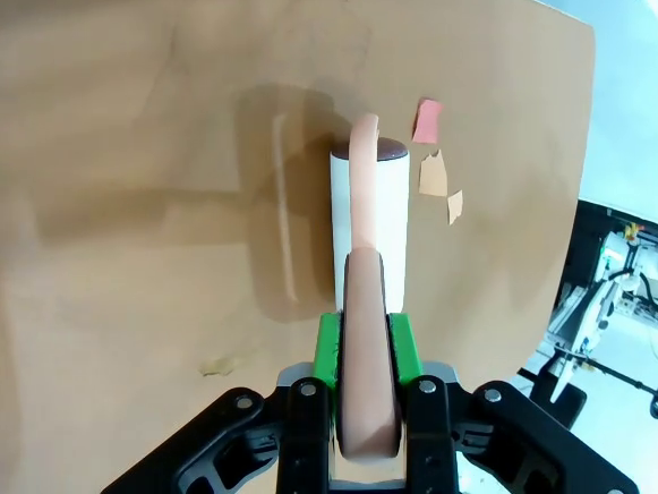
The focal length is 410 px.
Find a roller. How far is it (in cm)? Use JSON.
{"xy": [368, 168], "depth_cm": 16.9}
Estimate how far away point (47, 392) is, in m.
0.138
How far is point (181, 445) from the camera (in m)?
0.081
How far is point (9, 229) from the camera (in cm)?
11.5
